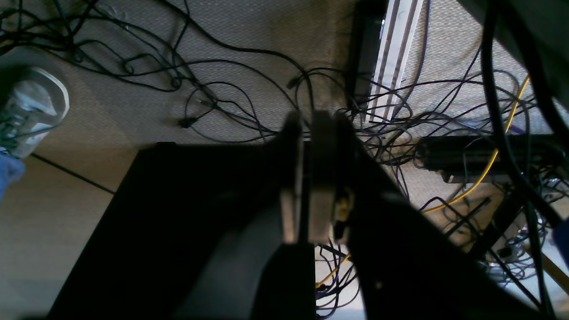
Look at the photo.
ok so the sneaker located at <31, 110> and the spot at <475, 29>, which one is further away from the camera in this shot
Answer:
The sneaker located at <31, 110> lies farther out.
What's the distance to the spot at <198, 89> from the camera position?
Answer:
77.1 cm or so.
